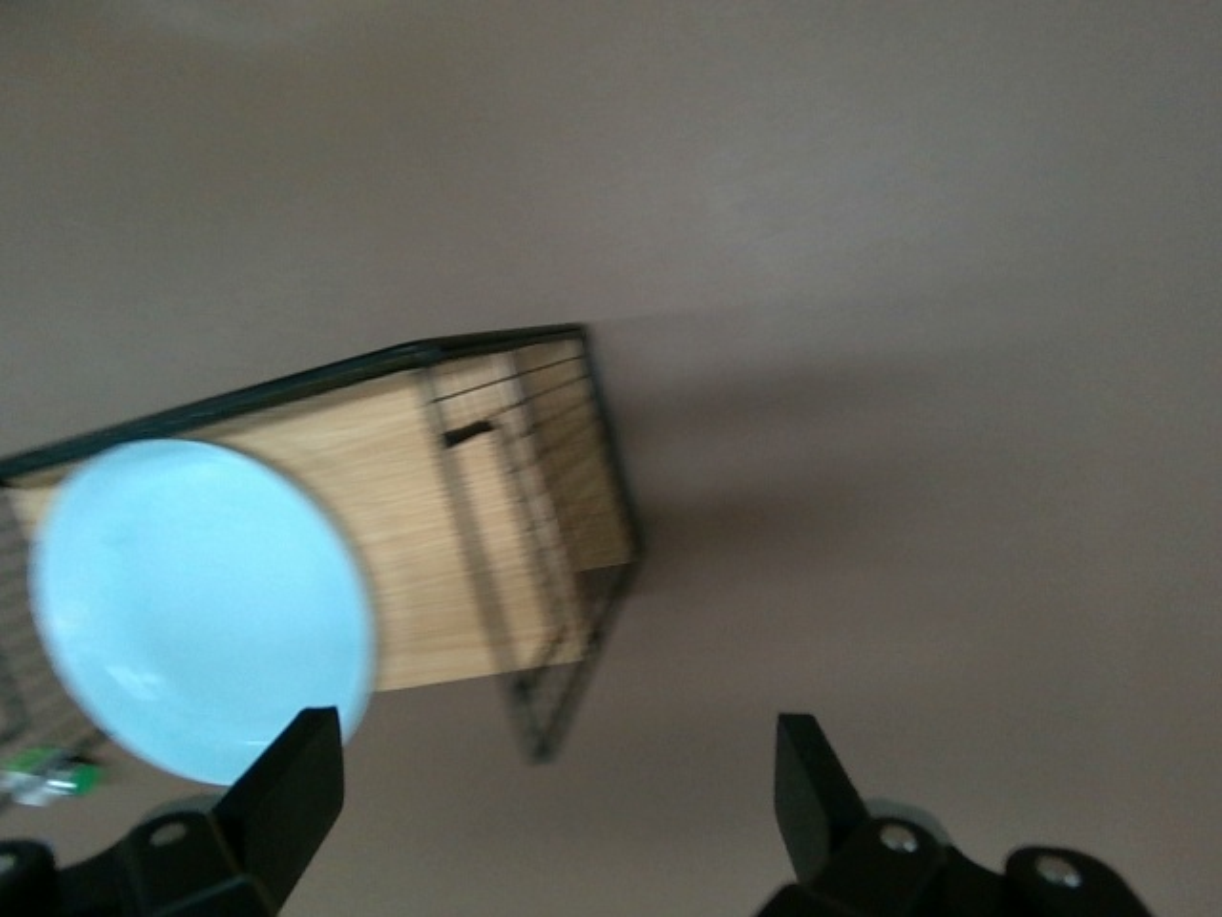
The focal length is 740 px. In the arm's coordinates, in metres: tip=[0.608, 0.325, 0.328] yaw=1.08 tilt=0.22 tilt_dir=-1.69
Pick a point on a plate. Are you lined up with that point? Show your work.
Plate: pixel (201, 600)
Going straight down, the gripper lands at: (695, 456)
Gap right in the picture ≈ -0.239 m
Gap up in the picture ≈ -0.051 m
Picture right, in the arm's axes = (cos(yaw), sin(yaw)) = (cos(1.08), sin(1.08)) = (0.471, 0.882)
Picture up, in the arm's axes = (-sin(yaw), cos(yaw)) = (-0.882, 0.471)
Move = gap right · picture right + gap up · picture up = -0.239 · (0.471, 0.882) + (-0.051) · (-0.882, 0.471) = (-0.068, -0.235) m
Goal = tip + move = (0.608, 0.325) + (-0.068, -0.235) = (0.540, 0.090) m
Length of the move = √((-0.068)² + (-0.235)²) = 0.245 m
Lined up (within 0.02 m)? 0.245 ≥ 0.02, so no
